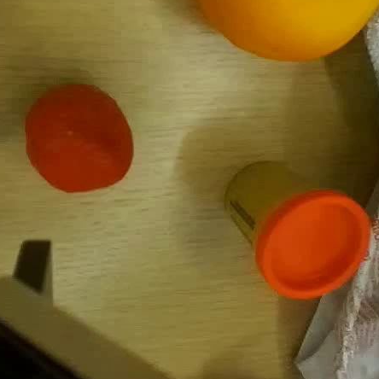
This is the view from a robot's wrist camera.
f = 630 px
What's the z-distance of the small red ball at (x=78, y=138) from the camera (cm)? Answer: About 23.7 centimetres.
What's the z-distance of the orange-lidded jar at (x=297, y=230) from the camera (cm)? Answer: About 27.0 centimetres.
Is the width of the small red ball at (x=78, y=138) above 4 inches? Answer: No.
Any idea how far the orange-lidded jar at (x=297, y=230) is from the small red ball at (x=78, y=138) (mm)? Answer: About 106 millimetres.
